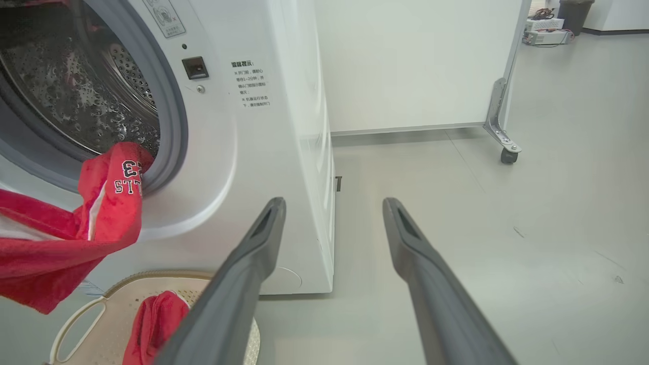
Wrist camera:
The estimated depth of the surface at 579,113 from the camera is 99.6 cm.
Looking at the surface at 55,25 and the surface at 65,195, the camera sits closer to the surface at 65,195.
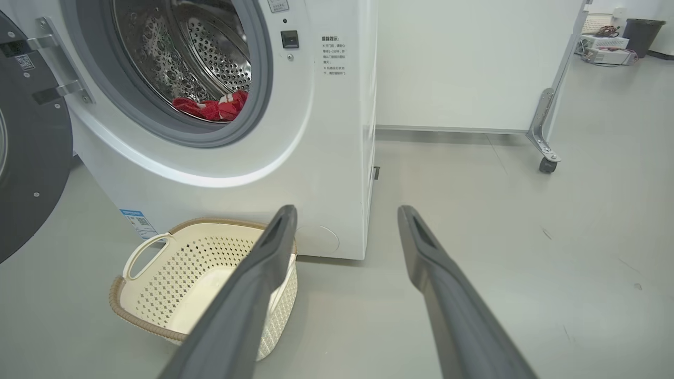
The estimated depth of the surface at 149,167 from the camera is 48.6 cm.
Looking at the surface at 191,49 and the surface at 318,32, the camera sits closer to the surface at 318,32.
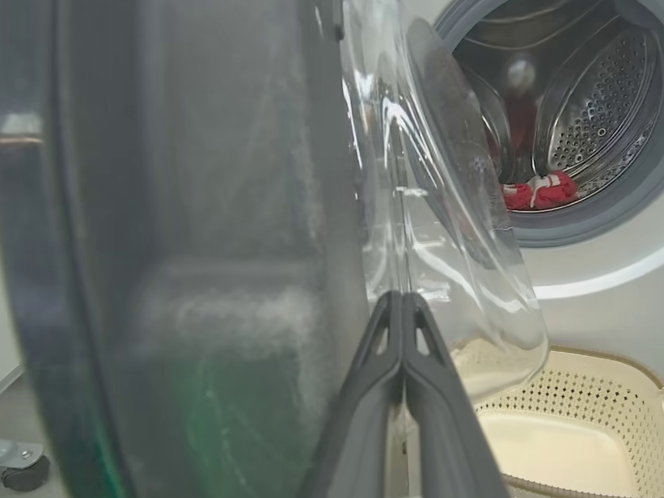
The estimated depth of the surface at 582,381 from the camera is 51.4 cm.
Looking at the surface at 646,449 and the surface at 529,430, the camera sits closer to the surface at 646,449.
